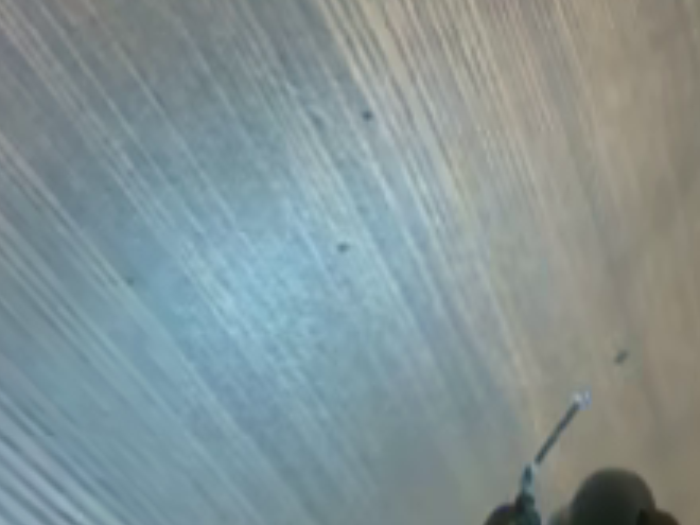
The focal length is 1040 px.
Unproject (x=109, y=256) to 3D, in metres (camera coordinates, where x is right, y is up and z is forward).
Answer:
(-0.061, 0.002, 0.293)

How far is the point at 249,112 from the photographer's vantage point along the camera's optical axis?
280mm

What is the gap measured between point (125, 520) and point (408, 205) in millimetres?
136

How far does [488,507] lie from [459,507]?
14 mm

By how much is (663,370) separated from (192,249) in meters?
0.205

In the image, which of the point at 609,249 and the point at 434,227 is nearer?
the point at 434,227

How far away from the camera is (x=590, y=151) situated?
0.326 metres

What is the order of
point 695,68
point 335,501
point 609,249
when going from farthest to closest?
1. point 335,501
2. point 609,249
3. point 695,68

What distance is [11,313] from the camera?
0.295 m

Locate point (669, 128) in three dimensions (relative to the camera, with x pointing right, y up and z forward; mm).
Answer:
(107, 45, 332)

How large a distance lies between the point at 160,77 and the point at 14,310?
0.075 meters

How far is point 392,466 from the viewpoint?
1.262 ft

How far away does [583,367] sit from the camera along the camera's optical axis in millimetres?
389

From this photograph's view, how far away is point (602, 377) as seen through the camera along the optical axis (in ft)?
1.304

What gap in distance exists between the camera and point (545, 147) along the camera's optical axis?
12.56 inches

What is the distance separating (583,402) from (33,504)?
0.194 meters

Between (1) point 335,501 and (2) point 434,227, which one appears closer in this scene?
(2) point 434,227

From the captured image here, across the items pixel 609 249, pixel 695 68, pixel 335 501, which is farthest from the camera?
pixel 335 501

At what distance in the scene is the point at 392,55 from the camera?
283 mm

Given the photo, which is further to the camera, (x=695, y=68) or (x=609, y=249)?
(x=609, y=249)

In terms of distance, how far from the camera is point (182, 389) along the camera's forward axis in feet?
1.083

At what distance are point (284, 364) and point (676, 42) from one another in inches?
6.27

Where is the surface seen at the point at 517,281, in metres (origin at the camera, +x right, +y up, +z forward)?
(0.057, -0.007, 0.350)
